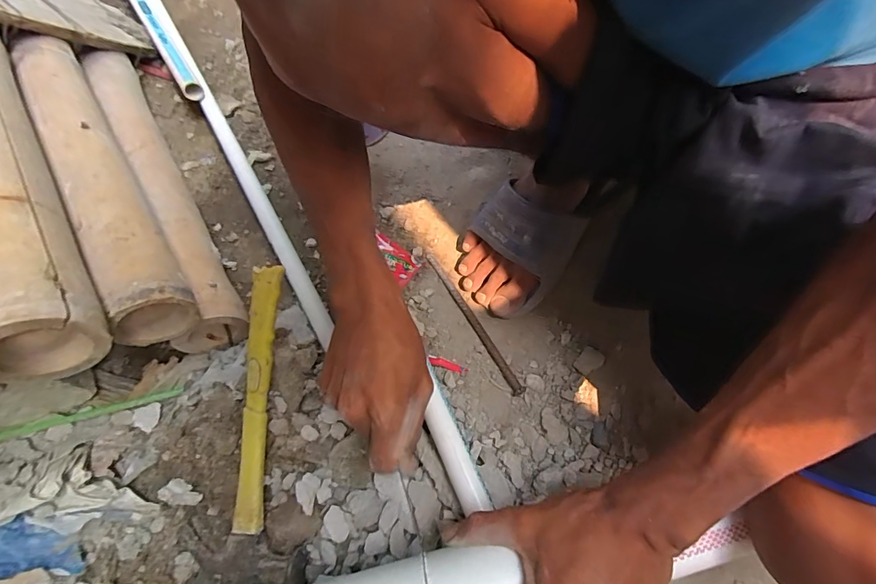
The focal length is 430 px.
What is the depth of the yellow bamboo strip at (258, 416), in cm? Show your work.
Edge pixels: (268, 266), (246, 535)
True size ≈ 23.9 cm
Size in pixels = √((268 - 246)² + (535 - 266)²) = 270 px
Distance from the camera = focal length × true size / size in pixels = 430 × 23.9 / 270 = 38.1 cm
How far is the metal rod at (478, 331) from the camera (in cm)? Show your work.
Edge pixels: (428, 254), (521, 396)
True size ≈ 18.9 cm
Size in pixels = √((521 - 428)² + (396 - 254)²) = 170 px
Distance from the camera = focal length × true size / size in pixels = 430 × 18.9 / 170 = 47.8 cm
